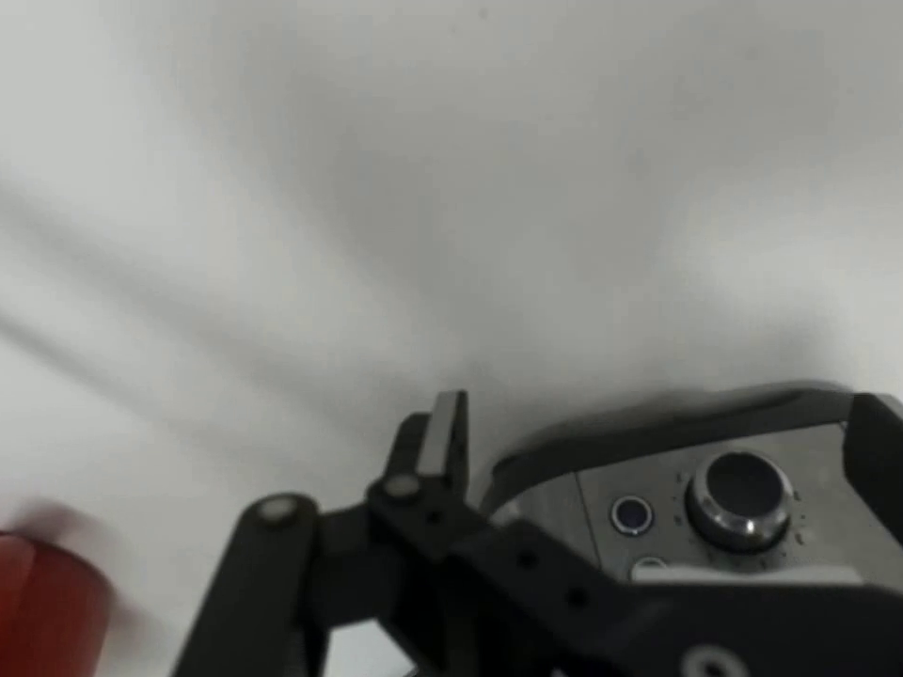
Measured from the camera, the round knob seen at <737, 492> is 147 millimetres away.
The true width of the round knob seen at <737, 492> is 21 millimetres.
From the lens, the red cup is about 192 millimetres away.
